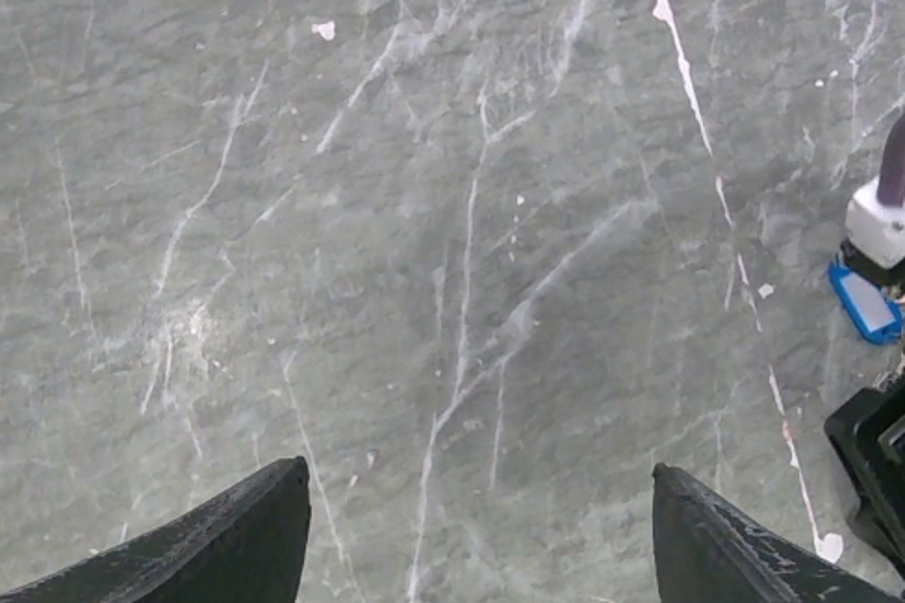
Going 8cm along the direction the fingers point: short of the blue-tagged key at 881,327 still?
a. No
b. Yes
b. Yes

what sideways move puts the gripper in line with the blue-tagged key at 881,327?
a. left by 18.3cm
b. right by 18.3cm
b. right by 18.3cm

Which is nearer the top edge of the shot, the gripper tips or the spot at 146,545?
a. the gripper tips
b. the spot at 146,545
a. the gripper tips

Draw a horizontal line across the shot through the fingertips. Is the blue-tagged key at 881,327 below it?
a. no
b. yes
a. no

